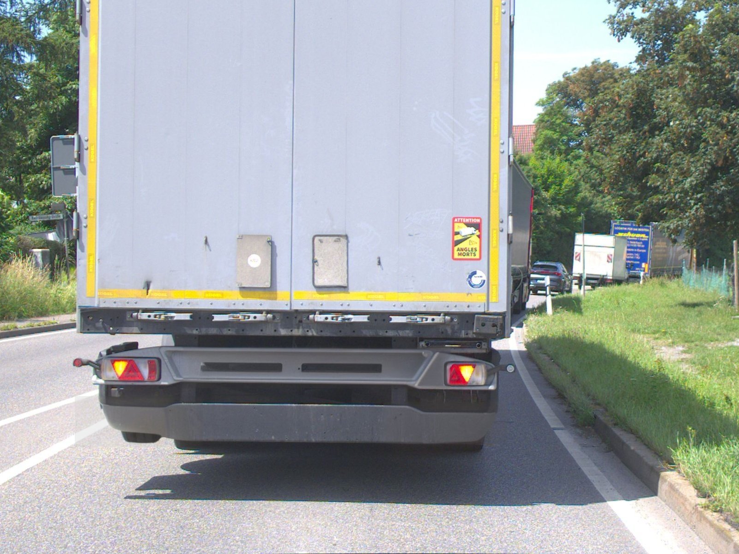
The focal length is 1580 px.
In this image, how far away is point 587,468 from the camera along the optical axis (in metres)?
11.2

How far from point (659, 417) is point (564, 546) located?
3.98m

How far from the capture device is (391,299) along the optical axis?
29.9ft

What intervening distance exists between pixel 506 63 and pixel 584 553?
285 cm

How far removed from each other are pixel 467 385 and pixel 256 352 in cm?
272

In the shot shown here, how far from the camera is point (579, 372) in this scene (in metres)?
18.2

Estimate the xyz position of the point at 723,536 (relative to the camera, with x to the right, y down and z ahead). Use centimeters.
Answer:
(179, 131, 800)

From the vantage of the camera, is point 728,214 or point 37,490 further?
point 728,214

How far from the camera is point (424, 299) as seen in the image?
358 inches

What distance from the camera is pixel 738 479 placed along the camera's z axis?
29.2 feet

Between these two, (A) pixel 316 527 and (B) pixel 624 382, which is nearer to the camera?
(A) pixel 316 527

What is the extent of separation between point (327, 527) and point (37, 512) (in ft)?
5.64

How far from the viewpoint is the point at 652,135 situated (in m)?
43.9

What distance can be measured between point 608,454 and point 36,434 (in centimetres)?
461

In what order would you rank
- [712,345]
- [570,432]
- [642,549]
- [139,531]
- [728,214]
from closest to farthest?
[642,549] → [139,531] → [570,432] → [712,345] → [728,214]

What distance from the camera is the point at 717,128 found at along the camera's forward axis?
1458 inches

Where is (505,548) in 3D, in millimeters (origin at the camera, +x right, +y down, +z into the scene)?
(709, 1407, 8264)

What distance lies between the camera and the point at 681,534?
8668mm

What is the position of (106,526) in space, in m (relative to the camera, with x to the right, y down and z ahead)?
(-1.46, 1.38, 8.82)

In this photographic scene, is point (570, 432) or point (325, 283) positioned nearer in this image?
point (325, 283)

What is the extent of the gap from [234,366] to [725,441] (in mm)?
3512

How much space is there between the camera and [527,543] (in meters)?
8.34

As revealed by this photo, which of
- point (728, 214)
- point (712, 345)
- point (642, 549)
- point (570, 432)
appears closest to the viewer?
point (642, 549)
